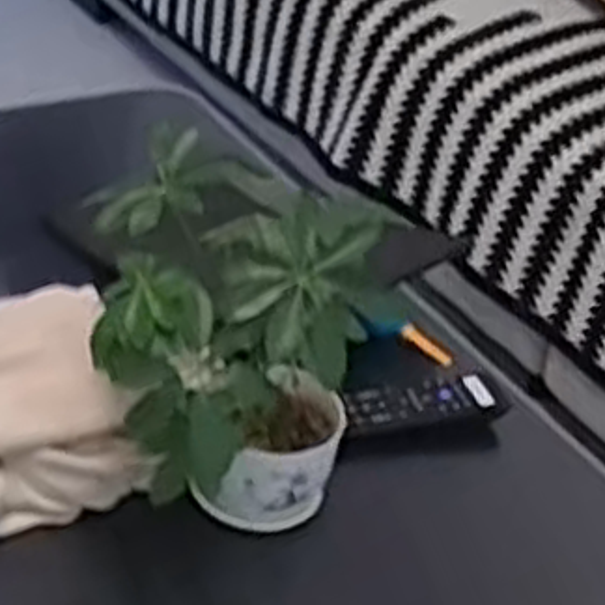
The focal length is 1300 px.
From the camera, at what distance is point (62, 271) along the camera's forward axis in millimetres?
1196

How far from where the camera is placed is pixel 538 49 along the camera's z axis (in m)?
1.818

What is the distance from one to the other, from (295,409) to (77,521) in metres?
0.182

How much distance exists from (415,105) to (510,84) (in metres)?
0.161

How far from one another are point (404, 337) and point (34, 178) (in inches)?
15.82

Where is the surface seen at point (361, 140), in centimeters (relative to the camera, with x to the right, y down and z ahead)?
(8.4, -23.3, 193.0)

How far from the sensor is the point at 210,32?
2.279 m

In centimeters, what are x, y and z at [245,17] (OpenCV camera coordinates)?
(-9.6, -46.9, 219.7)

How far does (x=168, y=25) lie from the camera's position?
2.358 m

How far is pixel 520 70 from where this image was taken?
5.777 ft

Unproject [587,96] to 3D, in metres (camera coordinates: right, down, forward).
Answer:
(0.361, -0.260, 1.719)

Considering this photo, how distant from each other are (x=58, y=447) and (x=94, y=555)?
96 mm

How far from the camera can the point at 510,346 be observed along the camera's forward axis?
1.805 m

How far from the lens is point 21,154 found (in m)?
1.307

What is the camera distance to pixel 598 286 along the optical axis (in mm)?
1671

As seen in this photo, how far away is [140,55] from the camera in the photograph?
239.7cm

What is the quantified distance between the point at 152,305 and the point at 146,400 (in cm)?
6.1

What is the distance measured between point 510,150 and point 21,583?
1022 millimetres
